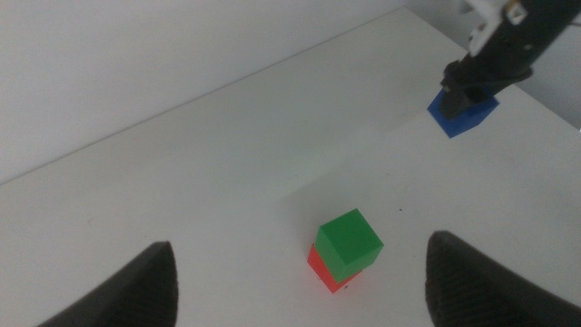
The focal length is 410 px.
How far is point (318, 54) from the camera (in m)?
0.781
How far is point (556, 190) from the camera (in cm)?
61.0
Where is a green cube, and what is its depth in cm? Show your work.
Location: (348, 243)
Edge pixels: (333, 219), (363, 268)
Span in pixels = sqrt((363 - 333)^2 + (268 - 219)^2) = 57 px
Physical span ≈ 6.2 cm
Distance = focal length * physical span / span in pixels = 410 * 6.2 / 57 = 44.6 cm
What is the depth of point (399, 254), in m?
0.532
